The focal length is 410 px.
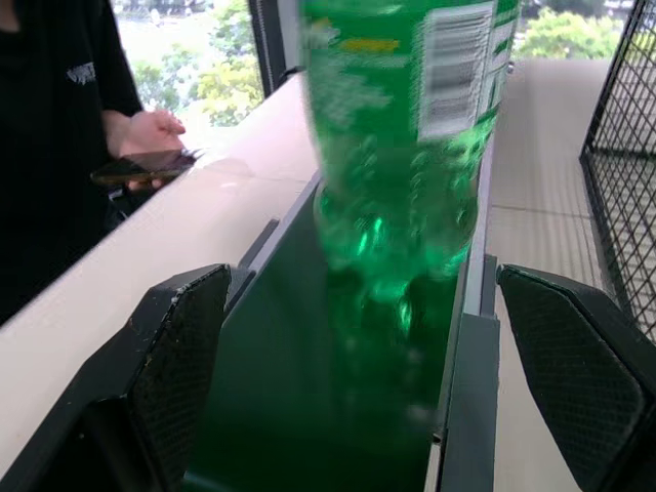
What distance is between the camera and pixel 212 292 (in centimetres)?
8.8

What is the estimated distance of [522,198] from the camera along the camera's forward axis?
0.324m

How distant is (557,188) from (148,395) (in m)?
0.354

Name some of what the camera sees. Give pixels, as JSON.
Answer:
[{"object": "phone", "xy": [145, 163]}]

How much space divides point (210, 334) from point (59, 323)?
0.785ft

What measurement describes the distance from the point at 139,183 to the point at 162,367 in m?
0.537

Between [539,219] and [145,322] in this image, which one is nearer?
[145,322]

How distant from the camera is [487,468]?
10.8 centimetres

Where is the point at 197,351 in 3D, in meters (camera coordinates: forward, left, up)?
(0.076, 0.025, -0.019)

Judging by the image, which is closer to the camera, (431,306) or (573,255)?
(431,306)

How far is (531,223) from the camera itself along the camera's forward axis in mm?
299

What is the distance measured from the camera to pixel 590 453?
64 mm

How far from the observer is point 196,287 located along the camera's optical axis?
79mm

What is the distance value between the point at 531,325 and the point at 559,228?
24.5cm

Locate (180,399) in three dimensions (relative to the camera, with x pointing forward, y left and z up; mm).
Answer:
(68, 25, -26)

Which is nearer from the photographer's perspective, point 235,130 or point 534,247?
point 534,247

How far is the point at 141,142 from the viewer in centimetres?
62.6

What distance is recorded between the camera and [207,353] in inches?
3.20
